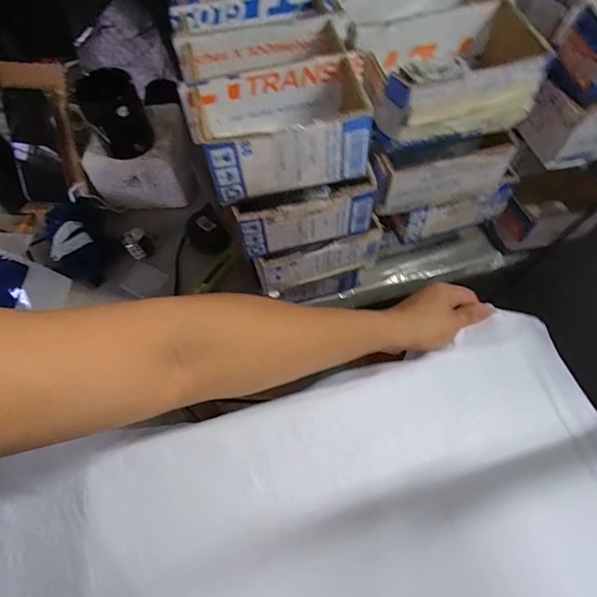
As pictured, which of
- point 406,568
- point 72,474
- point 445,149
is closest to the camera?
point 406,568

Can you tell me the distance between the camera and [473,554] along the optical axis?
372mm

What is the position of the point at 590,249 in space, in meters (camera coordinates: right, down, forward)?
(0.470, -0.078, 0.674)

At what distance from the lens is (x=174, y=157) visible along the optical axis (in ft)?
2.322

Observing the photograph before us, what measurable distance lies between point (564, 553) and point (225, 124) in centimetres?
52.3

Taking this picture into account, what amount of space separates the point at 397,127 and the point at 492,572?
0.427 metres

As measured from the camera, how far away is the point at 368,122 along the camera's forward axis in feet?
1.247

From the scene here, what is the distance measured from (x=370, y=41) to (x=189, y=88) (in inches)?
8.07

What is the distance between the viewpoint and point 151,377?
29.5 centimetres

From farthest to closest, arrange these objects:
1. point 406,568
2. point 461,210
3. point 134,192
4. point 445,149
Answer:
point 134,192
point 461,210
point 445,149
point 406,568

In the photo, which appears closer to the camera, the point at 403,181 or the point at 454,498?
the point at 454,498

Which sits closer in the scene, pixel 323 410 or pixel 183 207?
pixel 323 410

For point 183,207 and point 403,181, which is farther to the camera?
point 183,207

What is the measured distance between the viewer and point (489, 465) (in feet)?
1.322

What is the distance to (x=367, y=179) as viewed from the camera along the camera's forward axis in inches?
17.39

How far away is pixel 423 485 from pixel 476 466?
55mm

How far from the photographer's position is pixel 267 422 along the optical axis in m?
0.420

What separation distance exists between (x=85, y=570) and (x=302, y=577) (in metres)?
0.195

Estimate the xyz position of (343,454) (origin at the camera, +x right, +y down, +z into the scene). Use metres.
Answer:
(0.044, 0.151, 0.407)

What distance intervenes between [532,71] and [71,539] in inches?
24.85

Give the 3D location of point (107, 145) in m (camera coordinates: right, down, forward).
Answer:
(-0.312, -0.249, 0.685)

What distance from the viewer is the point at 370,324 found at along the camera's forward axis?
42.3 centimetres

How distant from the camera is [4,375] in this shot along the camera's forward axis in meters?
0.220
